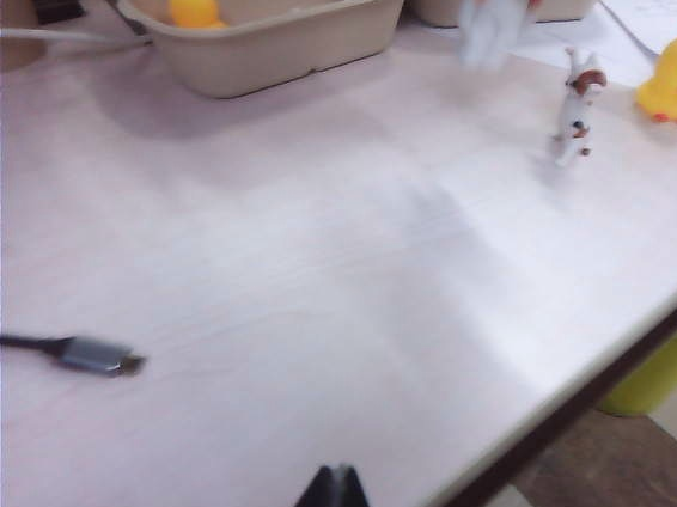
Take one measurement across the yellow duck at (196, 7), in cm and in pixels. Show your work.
True span ≈ 2.9 cm
Edges: (168, 7), (218, 7)
Span in the image = 218 - 168 = 50 px
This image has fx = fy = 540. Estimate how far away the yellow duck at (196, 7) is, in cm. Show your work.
Distance = focal length × true span / span in the image = 540 × 2.9 / 50 = 31.3 cm
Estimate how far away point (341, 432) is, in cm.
19.3
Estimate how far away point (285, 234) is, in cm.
25.8
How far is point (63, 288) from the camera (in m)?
0.23
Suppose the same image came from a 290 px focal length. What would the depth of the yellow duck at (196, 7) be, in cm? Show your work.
Distance = focal length × true span / span in the image = 290 × 2.9 / 50 = 16.8 cm
